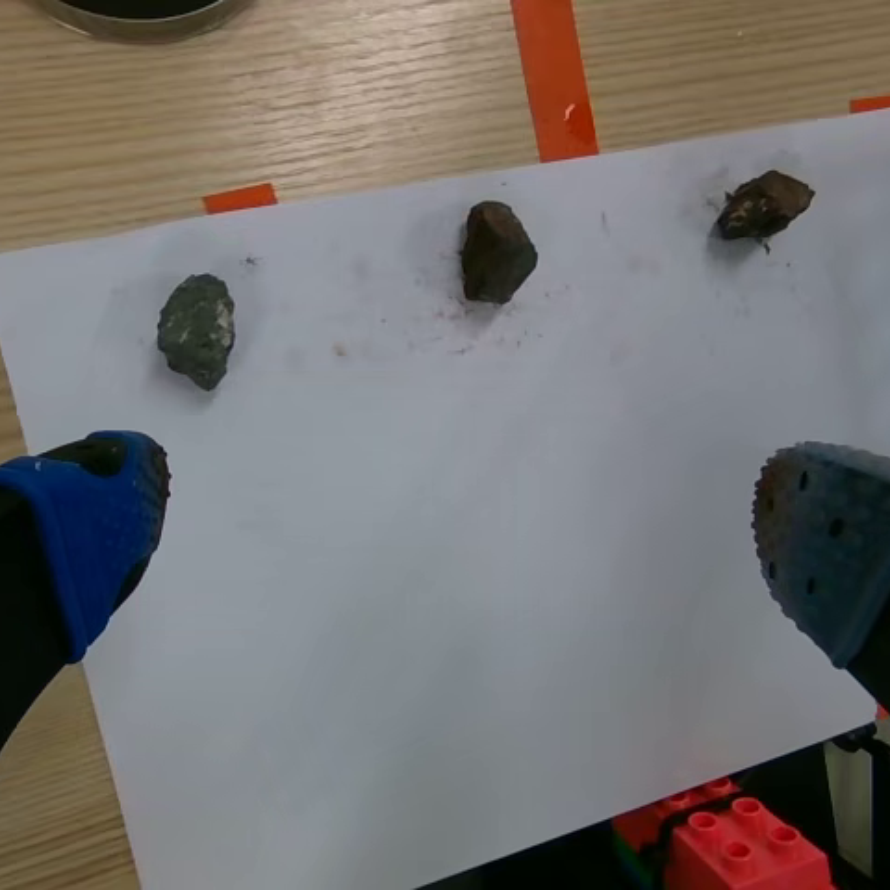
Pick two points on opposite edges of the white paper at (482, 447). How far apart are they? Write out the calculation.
True size ≈ 20.9 cm
Edge pixels: (441, 181), (544, 839)
Size in pixels = √((544 − 441)² + (839 − 181)²) = 666 px
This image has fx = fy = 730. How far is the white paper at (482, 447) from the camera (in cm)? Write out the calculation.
Distance from the camera = focal length × true size ÷ size in pixels = 730 × 20.9 ÷ 666 = 22.9 cm
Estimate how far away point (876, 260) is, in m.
0.250
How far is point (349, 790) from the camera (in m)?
0.219
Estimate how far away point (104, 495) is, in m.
0.098
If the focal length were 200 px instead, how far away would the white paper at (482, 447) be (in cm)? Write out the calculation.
Distance from the camera = focal length × true size ÷ size in pixels = 200 × 20.9 ÷ 666 = 6.3 cm
